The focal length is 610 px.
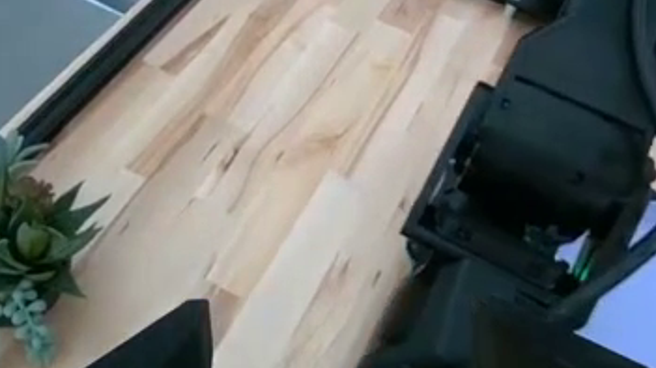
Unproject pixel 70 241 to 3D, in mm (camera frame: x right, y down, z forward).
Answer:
(-164, 37, 372)

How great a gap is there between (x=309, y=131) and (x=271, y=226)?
0.113 meters

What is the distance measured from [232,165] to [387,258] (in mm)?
160

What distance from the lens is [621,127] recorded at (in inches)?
9.95

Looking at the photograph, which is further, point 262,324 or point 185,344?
point 262,324

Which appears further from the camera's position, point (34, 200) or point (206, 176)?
point (206, 176)

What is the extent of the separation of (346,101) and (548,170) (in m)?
0.374

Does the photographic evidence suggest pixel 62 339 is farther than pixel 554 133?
Yes

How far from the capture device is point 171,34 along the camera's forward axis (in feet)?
2.048

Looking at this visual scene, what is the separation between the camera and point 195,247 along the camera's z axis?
0.487 meters

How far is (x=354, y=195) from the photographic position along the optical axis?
54.3cm

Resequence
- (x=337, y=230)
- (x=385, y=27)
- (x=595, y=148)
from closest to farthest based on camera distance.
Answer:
(x=595, y=148) < (x=337, y=230) < (x=385, y=27)

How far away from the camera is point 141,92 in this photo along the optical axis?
1.880 ft

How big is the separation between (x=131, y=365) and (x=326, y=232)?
0.442 meters

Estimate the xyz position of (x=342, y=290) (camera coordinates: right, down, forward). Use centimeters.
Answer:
(1.1, 8.6, 48.6)

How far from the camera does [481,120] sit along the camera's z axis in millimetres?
257

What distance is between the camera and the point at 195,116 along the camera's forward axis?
0.567m

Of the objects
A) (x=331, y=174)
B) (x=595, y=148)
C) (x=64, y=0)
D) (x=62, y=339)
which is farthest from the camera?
(x=64, y=0)

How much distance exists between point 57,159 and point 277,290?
0.226m

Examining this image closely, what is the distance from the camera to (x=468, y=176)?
0.873ft

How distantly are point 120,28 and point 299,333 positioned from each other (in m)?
0.353

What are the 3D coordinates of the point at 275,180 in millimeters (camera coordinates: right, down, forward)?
(-48, -3, 539)

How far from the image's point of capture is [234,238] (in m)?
0.498
